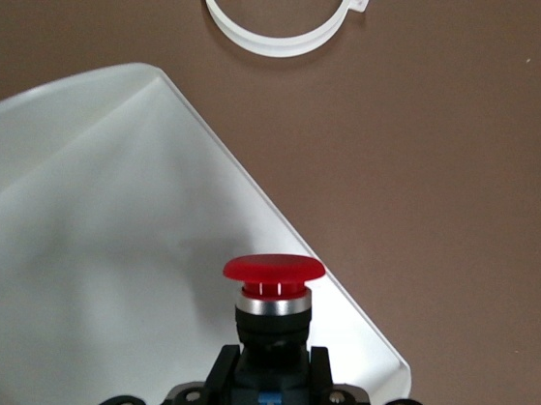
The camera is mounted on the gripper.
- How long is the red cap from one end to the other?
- 1.3in
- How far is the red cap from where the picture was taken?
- 5.2in
